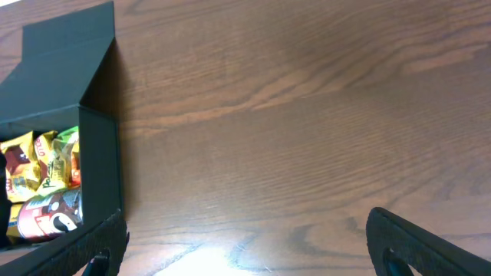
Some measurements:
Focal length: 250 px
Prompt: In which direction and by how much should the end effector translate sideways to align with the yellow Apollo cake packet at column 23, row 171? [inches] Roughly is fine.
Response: Left: 14 inches.

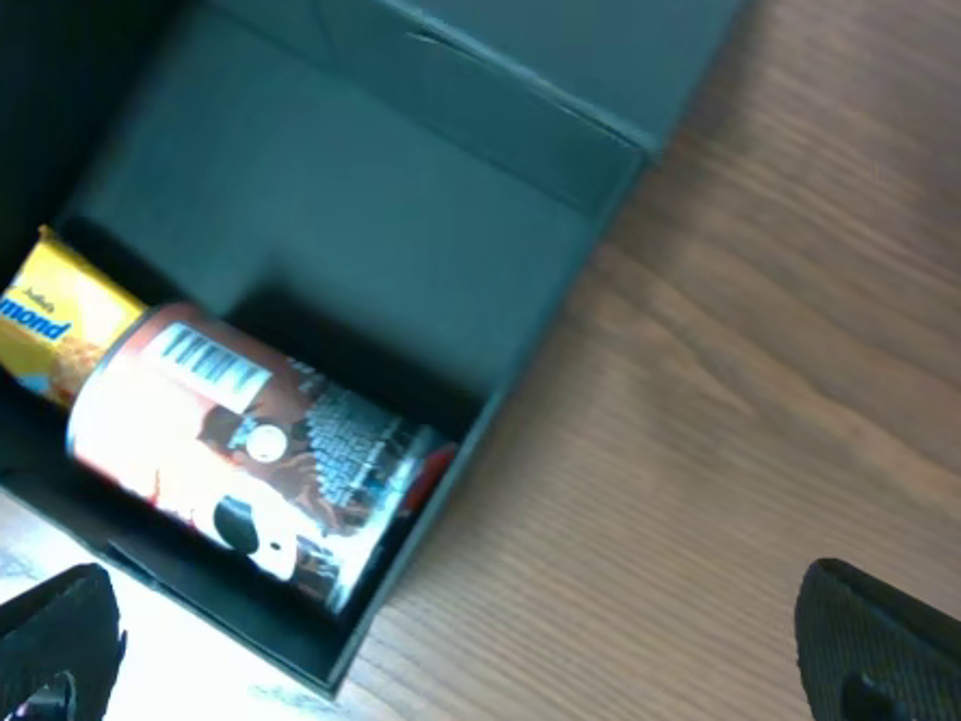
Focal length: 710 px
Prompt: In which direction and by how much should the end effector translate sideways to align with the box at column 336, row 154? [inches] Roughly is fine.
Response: Left: 2 inches.

